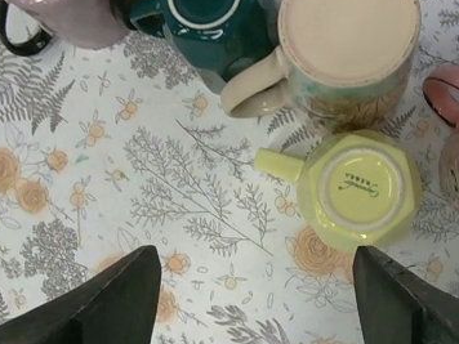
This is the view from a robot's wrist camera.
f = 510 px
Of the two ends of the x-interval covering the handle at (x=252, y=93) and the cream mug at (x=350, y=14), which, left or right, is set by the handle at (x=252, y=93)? left
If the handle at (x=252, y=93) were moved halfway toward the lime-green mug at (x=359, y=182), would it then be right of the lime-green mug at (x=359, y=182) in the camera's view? no
